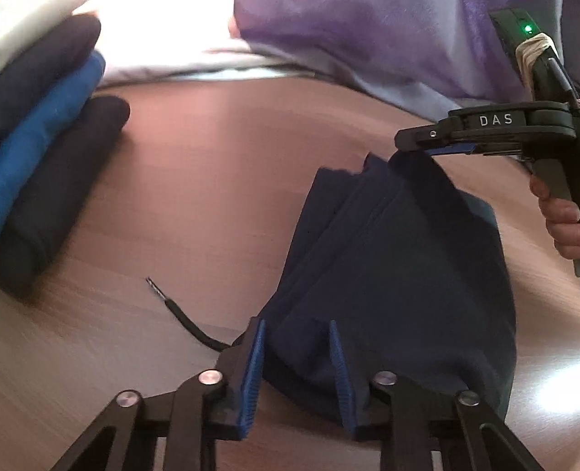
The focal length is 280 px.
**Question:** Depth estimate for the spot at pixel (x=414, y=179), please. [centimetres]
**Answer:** approx. 21.6 centimetres

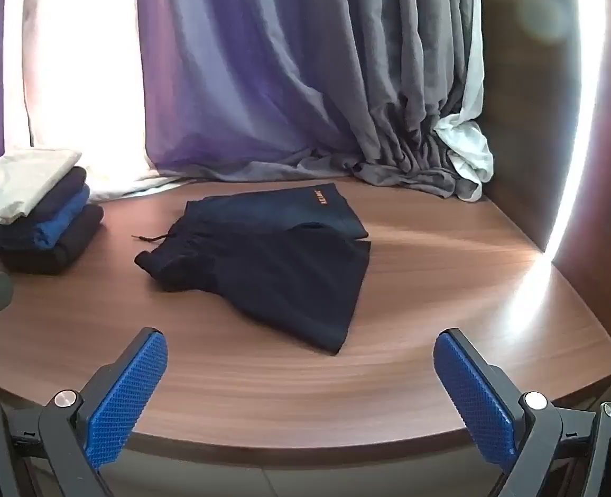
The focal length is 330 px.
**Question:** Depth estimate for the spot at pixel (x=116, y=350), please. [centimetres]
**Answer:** approx. 34.4 centimetres

